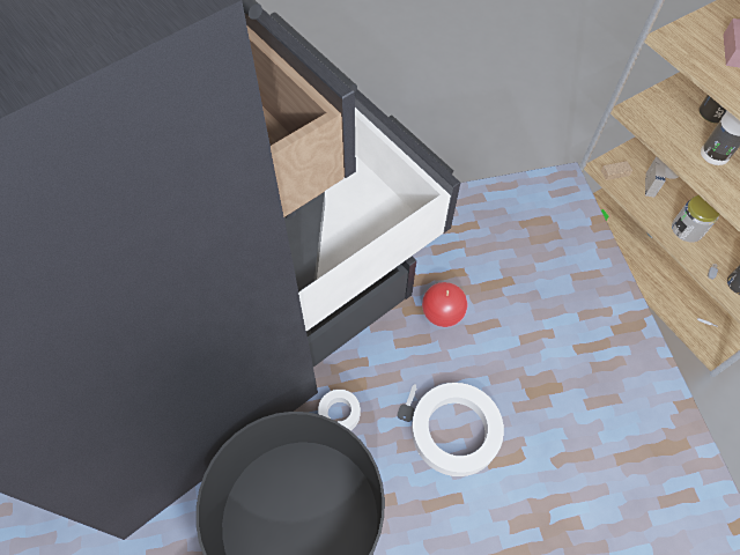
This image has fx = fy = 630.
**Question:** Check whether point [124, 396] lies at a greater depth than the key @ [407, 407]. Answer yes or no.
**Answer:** No

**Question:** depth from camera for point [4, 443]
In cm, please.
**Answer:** The camera is 45.7 cm from point [4, 443].

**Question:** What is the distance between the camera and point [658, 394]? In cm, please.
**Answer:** 85.2 cm, roughly.

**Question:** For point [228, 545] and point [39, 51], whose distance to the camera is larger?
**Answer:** Point [228, 545] is the farther one.

